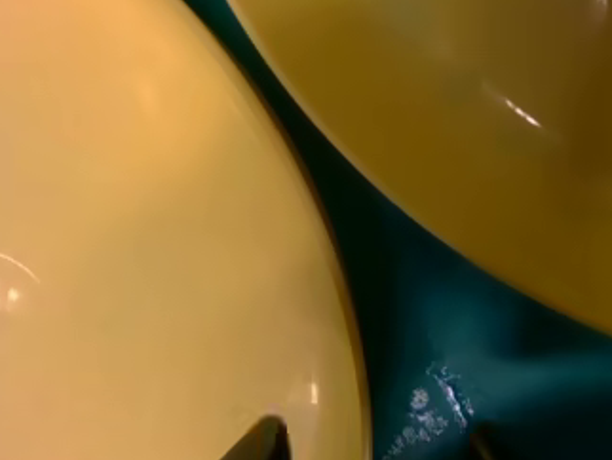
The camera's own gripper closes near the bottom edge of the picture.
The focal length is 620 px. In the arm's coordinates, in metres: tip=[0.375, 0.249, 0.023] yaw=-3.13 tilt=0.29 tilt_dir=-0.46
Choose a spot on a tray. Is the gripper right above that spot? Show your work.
Tray: at (531, 381)
Spot straight below the gripper: (403, 377)
Gap right in the image: about 0.023 m
Gap up in the image: about 0.003 m
Image right, in the arm's axes = (cos(yaw), sin(yaw)) = (cos(-3.13), sin(-3.13)) = (-1.000, -0.012)
Image up, in the arm's axes = (-sin(yaw), cos(yaw)) = (0.012, -1.000)
Move = gap right * image right + gap up * image up = 0.023 * (-1.000, -0.012) + 0.003 * (0.012, -1.000) = (-0.023, -0.003) m
Target = tip + move = (0.375, 0.249) + (-0.023, -0.003) = (0.352, 0.246) m
Length of the move = sqrt((-0.023)^2 + (-0.003)^2) = 0.023 m
Lined up (within 0.02 m)? 0.023 >= 0.02, so no
